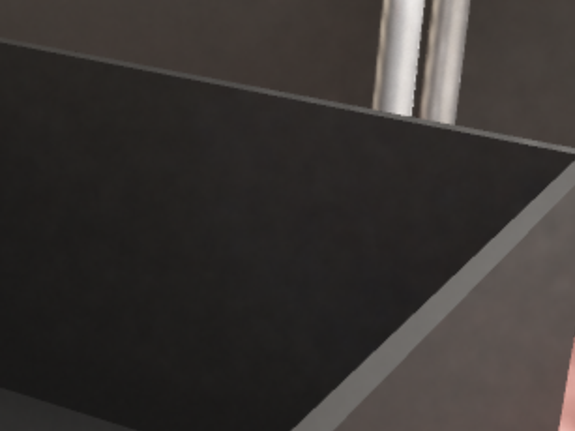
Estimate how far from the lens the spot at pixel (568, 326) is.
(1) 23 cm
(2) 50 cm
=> (2) 50 cm
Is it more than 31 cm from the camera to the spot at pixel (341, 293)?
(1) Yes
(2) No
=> (1) Yes
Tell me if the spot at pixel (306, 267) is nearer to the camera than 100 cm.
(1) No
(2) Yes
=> (2) Yes
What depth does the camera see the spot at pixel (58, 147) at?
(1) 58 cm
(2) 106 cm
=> (1) 58 cm
